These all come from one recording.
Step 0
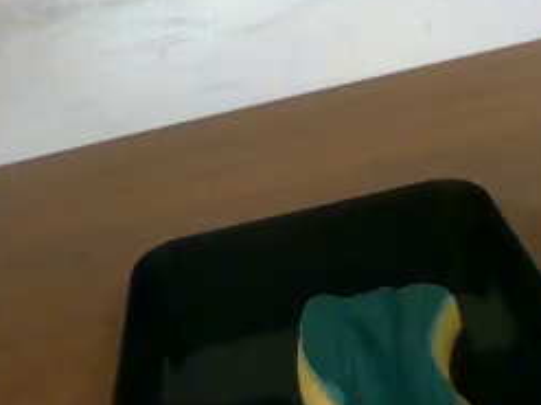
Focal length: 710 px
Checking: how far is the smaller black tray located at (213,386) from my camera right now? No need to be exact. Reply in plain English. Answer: I'd estimate 347 millimeters.
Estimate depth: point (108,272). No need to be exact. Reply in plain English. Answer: It's about 455 millimeters away.
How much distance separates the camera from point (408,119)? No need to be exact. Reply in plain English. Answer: Depth: 543 millimeters.
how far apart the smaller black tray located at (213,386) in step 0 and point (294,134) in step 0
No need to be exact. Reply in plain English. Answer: Looks like 261 millimeters.
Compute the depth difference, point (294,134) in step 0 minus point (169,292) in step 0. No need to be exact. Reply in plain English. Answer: Around 178 millimeters deeper.
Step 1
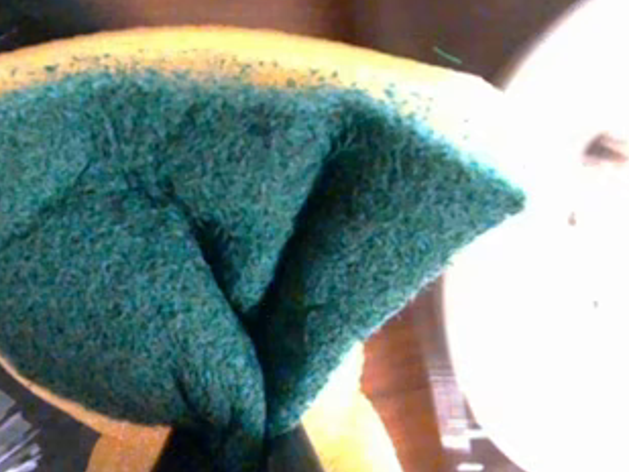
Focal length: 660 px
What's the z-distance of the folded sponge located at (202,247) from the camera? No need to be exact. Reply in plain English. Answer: 85 millimeters or so.
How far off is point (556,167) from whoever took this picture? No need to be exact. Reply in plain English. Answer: The camera is 233 millimeters from point (556,167).
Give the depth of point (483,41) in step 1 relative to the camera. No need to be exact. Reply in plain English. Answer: Maybe 215 millimeters.
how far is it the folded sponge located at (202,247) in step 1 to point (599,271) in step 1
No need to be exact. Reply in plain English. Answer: 206 millimeters
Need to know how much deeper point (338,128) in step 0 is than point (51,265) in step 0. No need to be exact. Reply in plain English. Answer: 78 millimeters more distance.
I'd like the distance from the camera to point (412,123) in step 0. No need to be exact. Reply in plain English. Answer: Close to 536 millimeters.
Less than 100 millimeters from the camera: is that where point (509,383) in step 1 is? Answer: nope
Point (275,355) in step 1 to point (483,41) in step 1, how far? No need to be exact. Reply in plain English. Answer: That's roughly 163 millimeters.
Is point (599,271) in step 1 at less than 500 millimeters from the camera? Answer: yep
